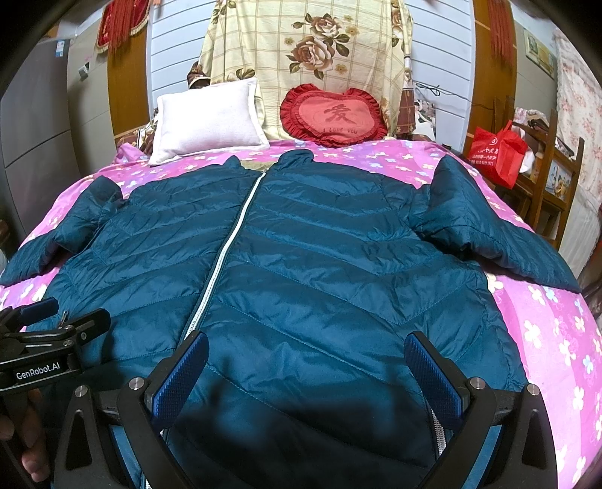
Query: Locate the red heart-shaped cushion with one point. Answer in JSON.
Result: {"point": [333, 115]}
